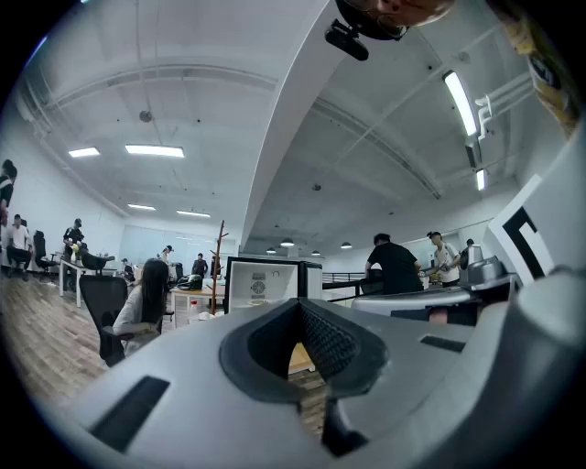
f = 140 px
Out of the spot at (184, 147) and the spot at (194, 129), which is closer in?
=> the spot at (194, 129)
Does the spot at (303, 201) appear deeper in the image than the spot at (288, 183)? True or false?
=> true
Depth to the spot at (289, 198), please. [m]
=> about 4.08 m
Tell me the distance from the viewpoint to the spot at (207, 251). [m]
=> about 4.42 m
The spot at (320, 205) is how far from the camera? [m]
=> about 4.42 m
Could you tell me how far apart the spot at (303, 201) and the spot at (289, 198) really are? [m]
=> about 0.44 m
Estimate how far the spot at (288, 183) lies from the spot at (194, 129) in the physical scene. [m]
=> about 2.47 m
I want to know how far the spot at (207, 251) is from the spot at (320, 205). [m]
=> about 4.25 m
